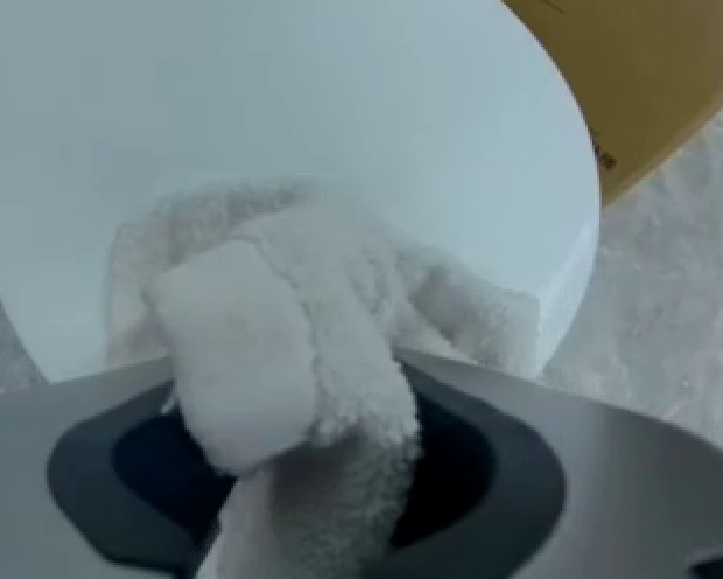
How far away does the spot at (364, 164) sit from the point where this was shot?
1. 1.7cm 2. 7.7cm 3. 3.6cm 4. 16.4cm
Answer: 4
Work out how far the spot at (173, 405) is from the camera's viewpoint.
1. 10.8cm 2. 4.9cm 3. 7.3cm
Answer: 3
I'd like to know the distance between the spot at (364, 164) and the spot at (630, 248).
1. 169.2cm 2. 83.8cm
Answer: 2
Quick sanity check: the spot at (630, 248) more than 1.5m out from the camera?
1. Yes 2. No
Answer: 2
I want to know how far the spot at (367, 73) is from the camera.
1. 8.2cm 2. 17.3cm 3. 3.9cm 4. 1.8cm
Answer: 2
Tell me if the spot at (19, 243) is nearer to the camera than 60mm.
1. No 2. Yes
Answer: 1
